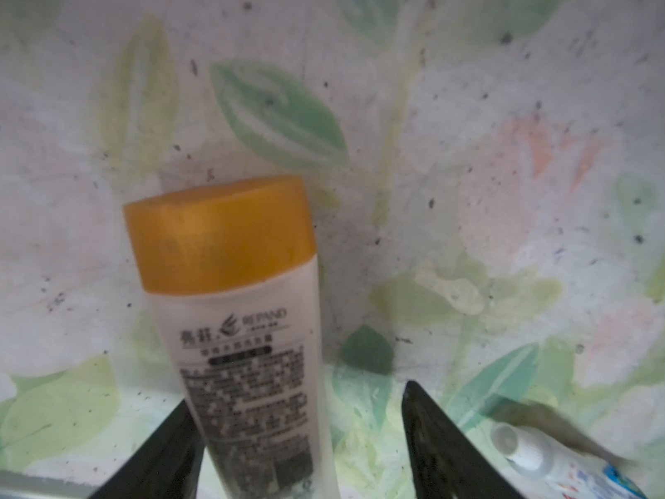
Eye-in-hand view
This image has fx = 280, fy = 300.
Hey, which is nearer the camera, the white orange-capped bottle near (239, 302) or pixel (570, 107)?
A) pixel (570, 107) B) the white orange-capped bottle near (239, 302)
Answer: B) the white orange-capped bottle near (239, 302)
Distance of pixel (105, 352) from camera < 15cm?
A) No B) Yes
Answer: B) Yes
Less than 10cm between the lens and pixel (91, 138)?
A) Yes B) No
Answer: A) Yes
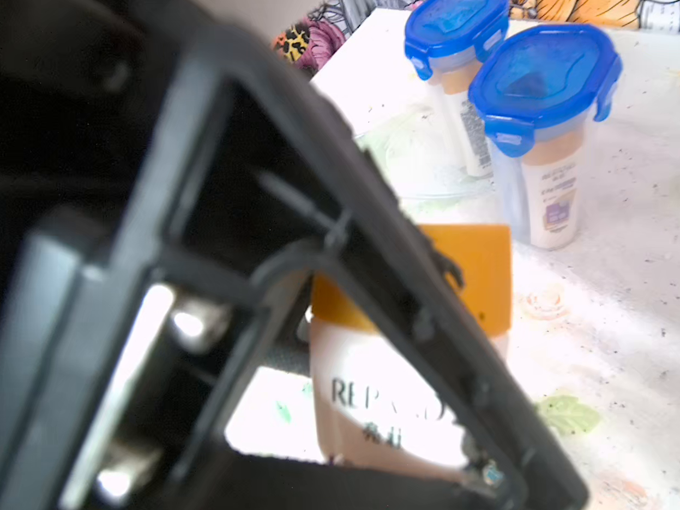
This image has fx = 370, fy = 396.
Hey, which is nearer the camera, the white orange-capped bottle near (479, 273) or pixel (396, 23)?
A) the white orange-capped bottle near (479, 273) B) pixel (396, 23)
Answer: A) the white orange-capped bottle near (479, 273)
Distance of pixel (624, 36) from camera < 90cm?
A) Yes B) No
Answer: A) Yes
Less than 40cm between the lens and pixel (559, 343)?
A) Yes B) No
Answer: A) Yes
